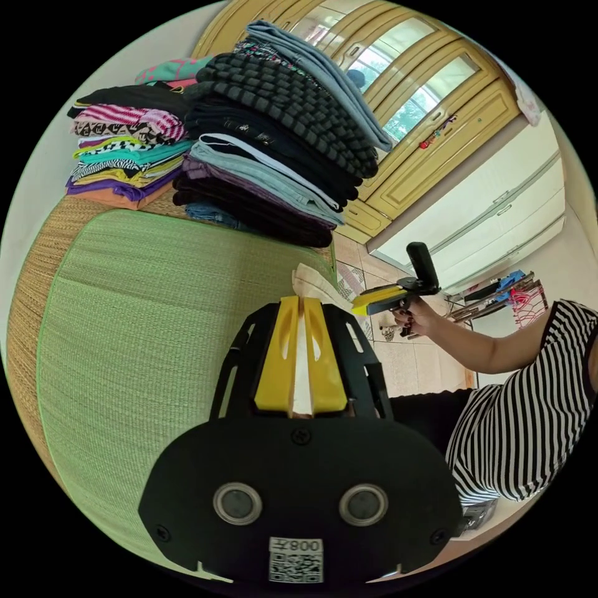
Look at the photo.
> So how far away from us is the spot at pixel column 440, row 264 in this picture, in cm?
~195.7 centimeters.
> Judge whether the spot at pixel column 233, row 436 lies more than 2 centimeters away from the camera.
Yes.
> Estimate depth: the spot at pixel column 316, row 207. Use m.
~0.406 meters.
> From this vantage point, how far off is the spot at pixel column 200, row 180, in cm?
~28.0 centimeters.
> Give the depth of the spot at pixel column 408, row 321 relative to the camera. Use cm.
~33.6 centimeters.
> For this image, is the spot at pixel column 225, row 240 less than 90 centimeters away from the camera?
Yes.
